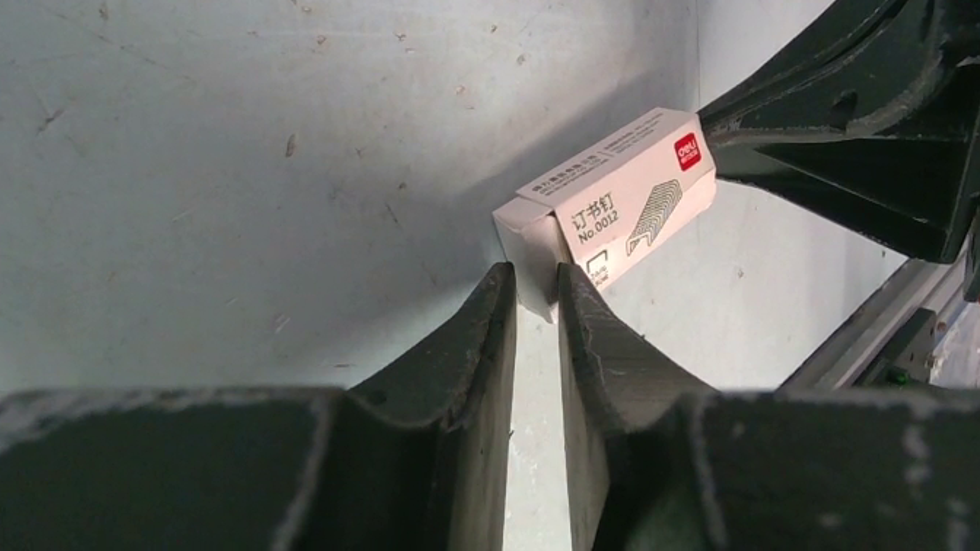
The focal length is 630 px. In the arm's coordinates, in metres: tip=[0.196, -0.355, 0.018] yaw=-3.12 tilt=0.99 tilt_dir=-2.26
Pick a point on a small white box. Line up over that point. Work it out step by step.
Small white box: at (591, 216)
Spot straight below the gripper: (534, 277)
Offset right in the image ≈ 0.012 m
Offset up in the image ≈ 0.014 m
Image right, in the arm's axes = (cos(yaw), sin(yaw)) = (cos(-3.12), sin(-3.12)) = (-1.000, -0.022)
Image up, in the arm's axes = (-sin(yaw), cos(yaw)) = (0.022, -1.000)
Move = offset right * image right + offset up * image up = 0.012 * (-1.000, -0.022) + 0.014 * (0.022, -1.000) = (-0.012, -0.014) m
Goal = tip + move = (0.196, -0.355) + (-0.012, -0.014) = (0.184, -0.369) m
Length of the move = sqrt((-0.012)^2 + (-0.014)^2) = 0.018 m
Lined up before the move (within 0.02 m)? 0.018 < 0.02, so yes
